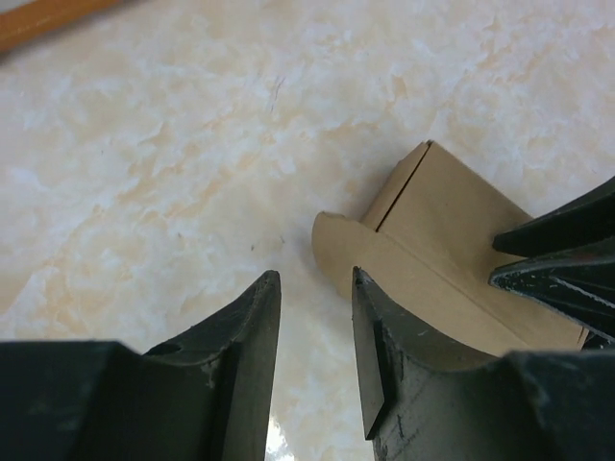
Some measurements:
Q: camera to the spot at column 24, row 37 distance pls
Roughly is fine. Tell me briefly.
A: About 26 cm.
Q: camera to the spot at column 287, row 174 distance pls
Roughly is fine. Tell me briefly.
A: About 30 cm.
Q: camera to the spot at column 119, row 60 distance pls
Roughly is fine. Tell me briefly.
A: About 29 cm.
Q: camera to the spot at column 510, row 195 distance pls
Roughly is fine. Tell me briefly.
A: About 35 cm.
Q: camera to the spot at column 561, row 209 distance pls
Roughly is fine. Tell me briefly.
A: About 24 cm.
